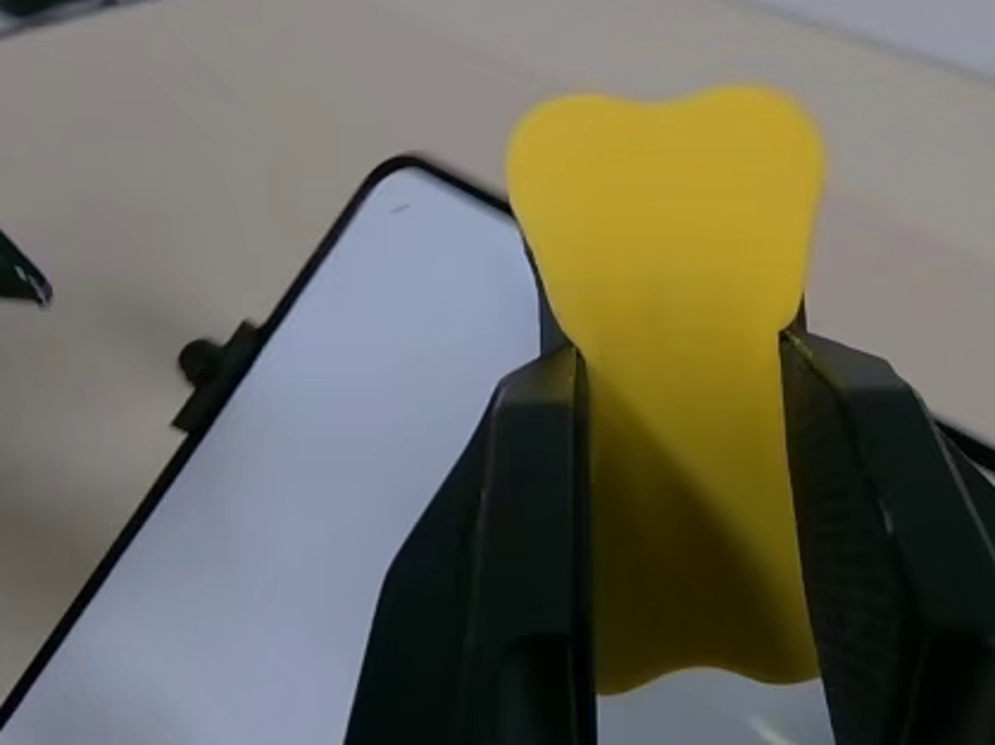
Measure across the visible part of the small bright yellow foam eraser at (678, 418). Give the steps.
True size ≈ 6.0 cm
Edges: (661, 102), (693, 665)
Apparent size = sqrt((693 - 661)^2 + (665 - 102)^2) = 564 px
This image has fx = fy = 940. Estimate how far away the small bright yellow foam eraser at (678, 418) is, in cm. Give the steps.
Depth = focal length * true size / apparent size = 940 * 6.0 / 564 = 10.0 cm
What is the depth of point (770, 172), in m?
0.100
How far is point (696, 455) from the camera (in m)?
0.098
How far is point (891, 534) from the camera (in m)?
0.067
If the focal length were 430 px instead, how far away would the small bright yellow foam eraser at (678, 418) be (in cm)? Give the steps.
Depth = focal length * true size / apparent size = 430 * 6.0 / 564 = 4.6 cm
